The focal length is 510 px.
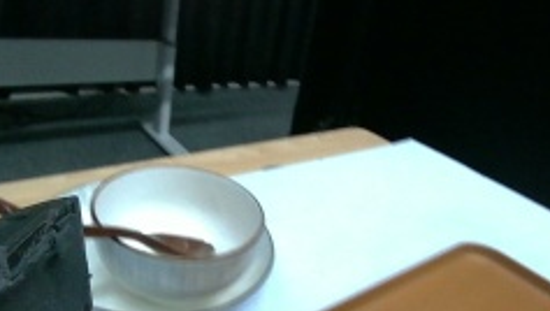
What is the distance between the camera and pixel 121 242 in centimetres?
29.6

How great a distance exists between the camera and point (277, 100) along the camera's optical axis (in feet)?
9.126

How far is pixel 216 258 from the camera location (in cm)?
29.9

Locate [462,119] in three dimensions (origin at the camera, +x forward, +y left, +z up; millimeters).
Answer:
(1427, -533, 100)

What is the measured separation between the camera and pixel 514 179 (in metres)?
1.317

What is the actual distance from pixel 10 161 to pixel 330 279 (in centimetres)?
160.7

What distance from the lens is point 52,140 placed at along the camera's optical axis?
1912 mm

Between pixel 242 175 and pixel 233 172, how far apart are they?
1.2 cm

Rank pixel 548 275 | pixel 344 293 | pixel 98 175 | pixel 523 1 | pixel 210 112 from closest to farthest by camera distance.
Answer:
pixel 344 293, pixel 548 275, pixel 98 175, pixel 523 1, pixel 210 112

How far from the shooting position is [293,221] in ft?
1.611

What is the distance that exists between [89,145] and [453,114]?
130.4cm

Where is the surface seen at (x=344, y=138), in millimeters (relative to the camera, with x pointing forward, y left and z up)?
(777, -107, 25)

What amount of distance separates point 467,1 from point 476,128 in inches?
13.63

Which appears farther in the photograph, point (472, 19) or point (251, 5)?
point (251, 5)

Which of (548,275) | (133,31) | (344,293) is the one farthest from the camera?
(133,31)

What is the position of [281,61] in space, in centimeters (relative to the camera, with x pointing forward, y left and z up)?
(288.0, -4.2, 52.0)

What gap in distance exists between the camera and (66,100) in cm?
217.4

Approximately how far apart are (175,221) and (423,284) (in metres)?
0.220

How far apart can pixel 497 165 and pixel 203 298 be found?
121.8cm

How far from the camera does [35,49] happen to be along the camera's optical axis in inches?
66.53

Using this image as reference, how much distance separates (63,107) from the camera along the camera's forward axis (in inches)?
84.74

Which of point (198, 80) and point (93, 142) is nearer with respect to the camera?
point (93, 142)

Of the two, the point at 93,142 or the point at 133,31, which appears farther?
the point at 133,31
